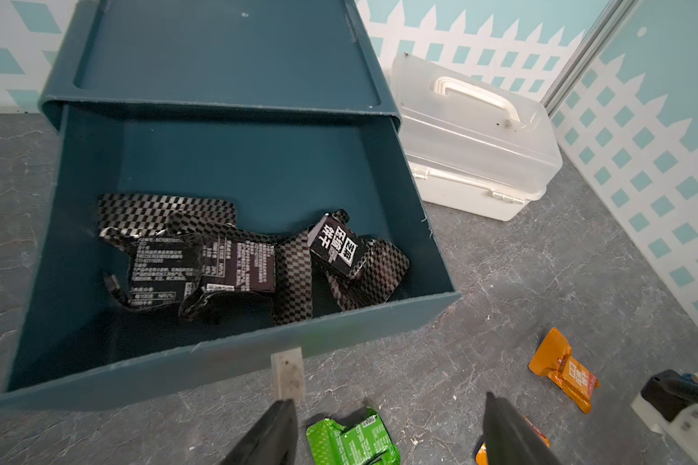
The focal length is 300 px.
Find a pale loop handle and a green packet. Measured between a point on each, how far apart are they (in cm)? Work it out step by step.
Pale loop handle: pixel (445, 83), depth: about 42.2 cm
Green packet: pixel (355, 455), depth: about 28.1 cm
Difference in the image plane: about 41.3 cm
Depth difference = 42.2 - 28.1 = 14.1 cm
Total distance = sqrt(difference in the image plane^2 + depth difference^2) = sqrt(41.3^2 + 14.1^2) = 43.6 cm
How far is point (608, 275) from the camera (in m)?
0.509
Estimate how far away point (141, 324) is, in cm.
16.7
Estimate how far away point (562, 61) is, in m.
0.680
